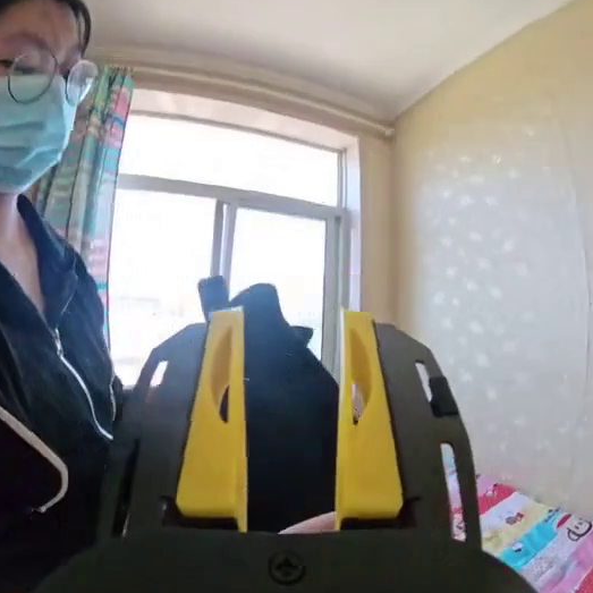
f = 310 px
Depth check: which is nearer the camera, the spot at (513,84) or the spot at (212,183)? Answer: the spot at (513,84)
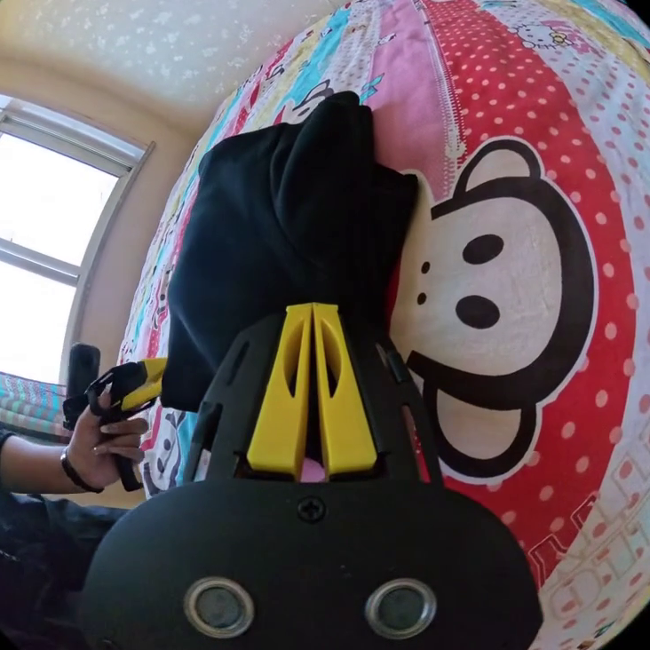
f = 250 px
Depth check: which is nearer the camera, the spot at (493,134) or the spot at (162,331)? Answer: the spot at (493,134)
